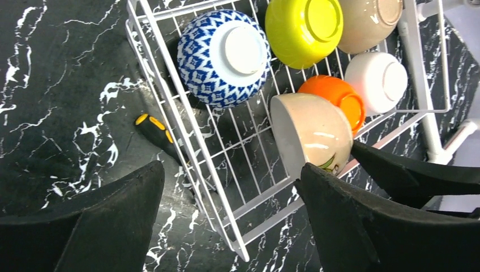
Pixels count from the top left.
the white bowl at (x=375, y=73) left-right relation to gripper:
Right.
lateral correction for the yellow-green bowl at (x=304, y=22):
Right.
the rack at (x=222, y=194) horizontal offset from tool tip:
0.9 cm left.
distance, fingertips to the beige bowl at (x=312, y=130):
11.4 cm.
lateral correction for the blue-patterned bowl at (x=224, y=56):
0.9 cm left.
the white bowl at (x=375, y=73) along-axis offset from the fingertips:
23.1 cm.
